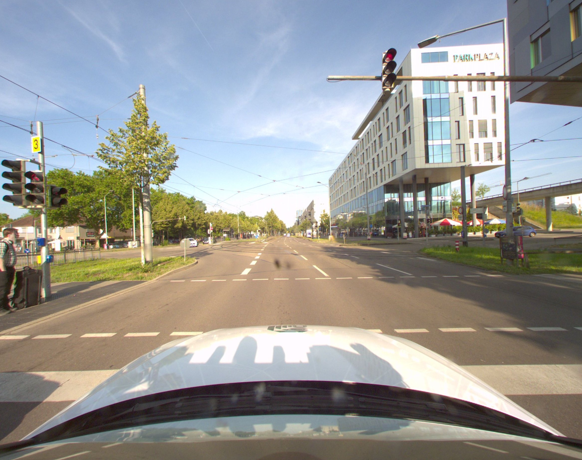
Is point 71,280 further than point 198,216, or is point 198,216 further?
point 198,216

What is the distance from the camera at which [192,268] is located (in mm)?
11042

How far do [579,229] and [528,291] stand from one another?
53.2m

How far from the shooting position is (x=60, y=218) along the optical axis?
4120 cm

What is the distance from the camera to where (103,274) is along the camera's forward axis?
1020 cm

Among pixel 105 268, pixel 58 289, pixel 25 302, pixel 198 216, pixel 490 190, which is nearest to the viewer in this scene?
pixel 25 302

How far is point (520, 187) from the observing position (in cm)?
4053

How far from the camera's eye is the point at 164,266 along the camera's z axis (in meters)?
10.7

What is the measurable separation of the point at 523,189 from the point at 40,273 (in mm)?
60505

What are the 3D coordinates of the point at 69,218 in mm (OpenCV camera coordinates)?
(-43129, -2147, 45704)

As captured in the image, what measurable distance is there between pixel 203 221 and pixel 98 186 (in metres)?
32.5

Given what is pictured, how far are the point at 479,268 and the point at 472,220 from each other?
46564 millimetres

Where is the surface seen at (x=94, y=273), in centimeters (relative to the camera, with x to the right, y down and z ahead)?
(-886, 194, 1061)

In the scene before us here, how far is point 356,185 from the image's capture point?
223ft

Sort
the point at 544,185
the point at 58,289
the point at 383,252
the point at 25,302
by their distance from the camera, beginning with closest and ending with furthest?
the point at 25,302
the point at 58,289
the point at 383,252
the point at 544,185

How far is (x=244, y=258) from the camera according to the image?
48.9 feet

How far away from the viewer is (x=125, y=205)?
4903 centimetres

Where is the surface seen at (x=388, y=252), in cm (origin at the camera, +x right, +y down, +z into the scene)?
(667, 155, 1676)

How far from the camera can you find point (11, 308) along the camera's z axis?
4865mm

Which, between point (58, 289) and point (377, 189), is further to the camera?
point (377, 189)

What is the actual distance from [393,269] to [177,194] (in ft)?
268

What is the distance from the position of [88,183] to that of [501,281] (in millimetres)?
56995

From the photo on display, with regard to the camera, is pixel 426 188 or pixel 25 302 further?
pixel 426 188
